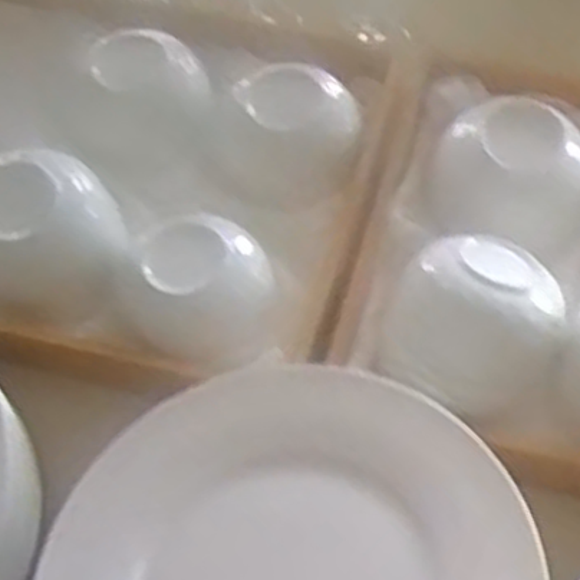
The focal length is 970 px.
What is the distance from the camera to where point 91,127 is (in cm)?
74.8

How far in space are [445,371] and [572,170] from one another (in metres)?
0.183

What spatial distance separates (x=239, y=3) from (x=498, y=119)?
24.9 centimetres

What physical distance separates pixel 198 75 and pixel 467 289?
0.296 m

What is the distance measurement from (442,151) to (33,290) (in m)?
0.294

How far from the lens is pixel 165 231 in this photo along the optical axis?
0.650 m

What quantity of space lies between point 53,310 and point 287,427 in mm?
227

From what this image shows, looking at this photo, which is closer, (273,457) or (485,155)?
(273,457)

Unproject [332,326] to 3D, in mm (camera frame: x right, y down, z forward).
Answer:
(28, 24, 632)

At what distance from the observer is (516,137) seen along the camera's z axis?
65.3cm

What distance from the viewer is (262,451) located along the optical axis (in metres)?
0.518

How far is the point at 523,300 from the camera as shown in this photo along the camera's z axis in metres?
0.577

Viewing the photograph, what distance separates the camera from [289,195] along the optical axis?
693 millimetres

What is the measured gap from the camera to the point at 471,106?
2.301ft

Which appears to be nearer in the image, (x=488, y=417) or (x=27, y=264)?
(x=488, y=417)

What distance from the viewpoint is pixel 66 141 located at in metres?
0.750

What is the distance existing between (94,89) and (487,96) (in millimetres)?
289

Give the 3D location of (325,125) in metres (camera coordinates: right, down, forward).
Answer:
(0.026, -0.116, 0.695)

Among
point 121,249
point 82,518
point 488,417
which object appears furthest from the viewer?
point 121,249

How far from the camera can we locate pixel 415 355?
1.878 feet

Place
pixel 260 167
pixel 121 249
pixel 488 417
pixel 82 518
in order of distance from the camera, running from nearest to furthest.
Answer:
pixel 82 518 < pixel 488 417 < pixel 121 249 < pixel 260 167

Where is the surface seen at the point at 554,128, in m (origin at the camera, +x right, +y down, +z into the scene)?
(0.182, -0.110, 0.664)

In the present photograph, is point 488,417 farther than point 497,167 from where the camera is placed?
No
